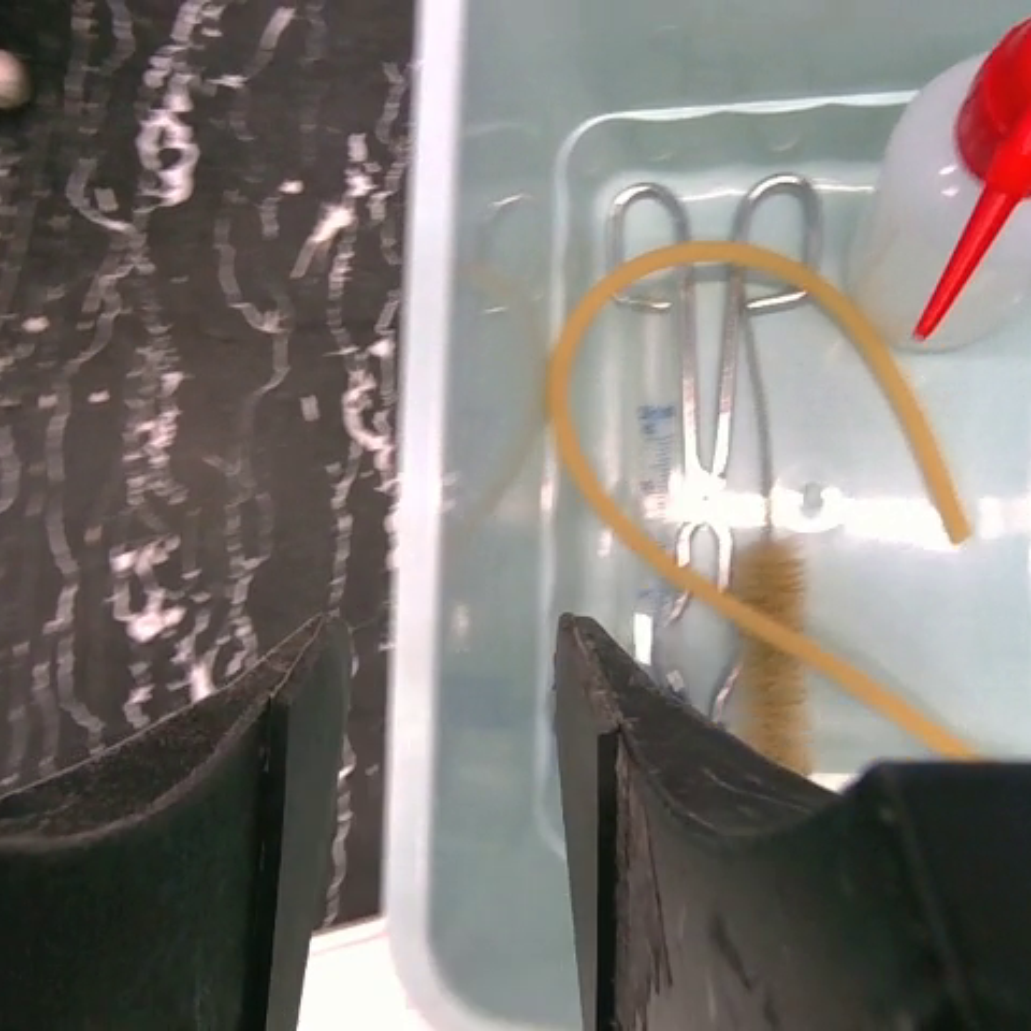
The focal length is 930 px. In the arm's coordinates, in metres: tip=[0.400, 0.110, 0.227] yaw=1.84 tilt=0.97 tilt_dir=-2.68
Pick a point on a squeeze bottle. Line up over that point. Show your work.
Squeeze bottle: pixel (1014, 144)
Going straight down, the gripper lands at: (614, 608)
Gap right in the image ≈ 0.105 m
Gap up in the image ≈ 0.102 m
Image right, in the arm's axes = (cos(yaw), sin(yaw)) = (cos(1.84), sin(1.84)) = (-0.266, 0.964)
Image up, in the arm's axes = (-sin(yaw), cos(yaw)) = (-0.964, -0.266)
Move = gap right * image right + gap up * image up = 0.105 * (-0.266, 0.964) + 0.102 * (-0.964, -0.266) = (-0.126, 0.074) m
Target = tip + move = (0.400, 0.110) + (-0.126, 0.074) = (0.274, 0.184) m
Length of the move = sqrt((-0.126)^2 + 0.074^2) = 0.146 m
Lined up already (within 0.02 m)? 0.146 >= 0.02, so no
